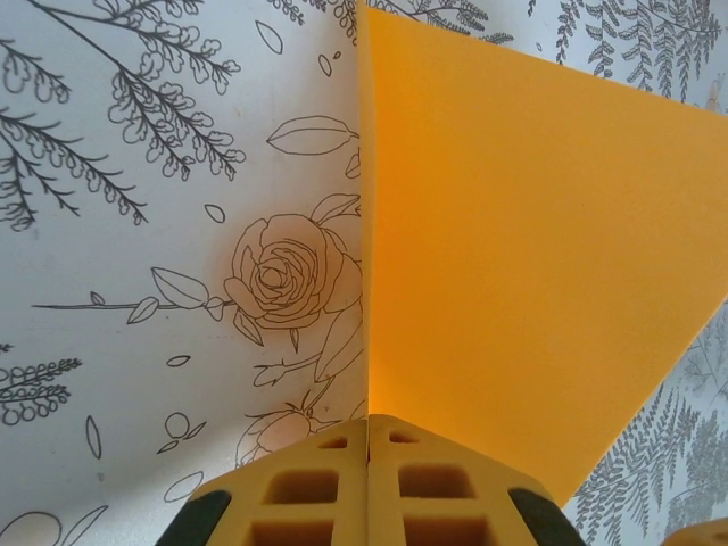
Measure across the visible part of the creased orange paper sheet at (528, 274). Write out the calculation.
Physical size: about 7.8 cm
Edges: (367, 224), (699, 328)
Size in the image = sqrt((699 - 367)^2 + (328 - 224)^2) = 348 px
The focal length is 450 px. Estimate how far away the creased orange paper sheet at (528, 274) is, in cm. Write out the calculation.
Distance = focal length * physical size / size in the image = 450 * 7.8 / 348 = 10.1 cm
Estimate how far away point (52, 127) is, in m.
0.07
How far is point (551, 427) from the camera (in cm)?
10.5
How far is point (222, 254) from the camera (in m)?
0.09
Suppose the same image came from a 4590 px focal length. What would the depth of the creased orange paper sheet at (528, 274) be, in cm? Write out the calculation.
Distance = focal length * physical size / size in the image = 4590 * 7.8 / 348 = 102.9 cm
